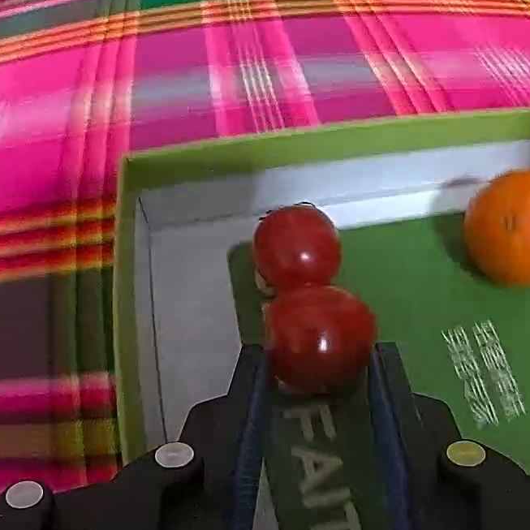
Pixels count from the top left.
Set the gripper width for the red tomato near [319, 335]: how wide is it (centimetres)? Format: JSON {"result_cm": 2.7}
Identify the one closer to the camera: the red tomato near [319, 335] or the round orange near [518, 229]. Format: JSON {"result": "red tomato"}
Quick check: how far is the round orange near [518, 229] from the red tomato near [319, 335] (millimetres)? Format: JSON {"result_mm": 72}
